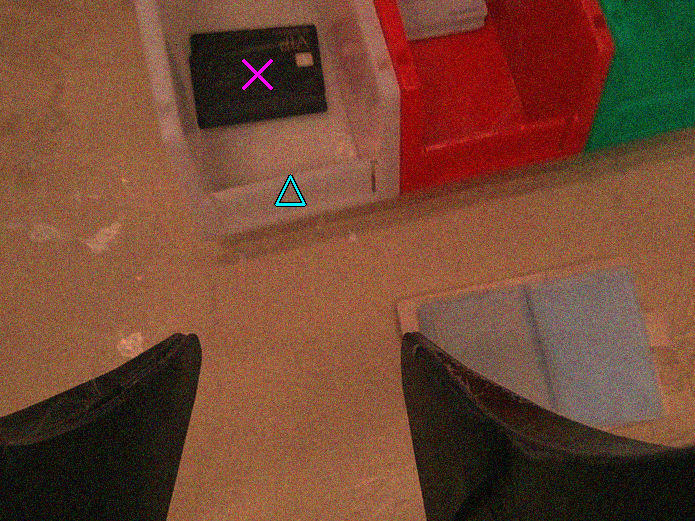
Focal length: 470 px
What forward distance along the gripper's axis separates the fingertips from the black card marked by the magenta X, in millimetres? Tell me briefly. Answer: 217 mm from the fingertips.
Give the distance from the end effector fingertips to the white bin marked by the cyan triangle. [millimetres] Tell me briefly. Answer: About 128 mm.
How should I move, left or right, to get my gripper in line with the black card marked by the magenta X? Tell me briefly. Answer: Left, as far as I can tell.
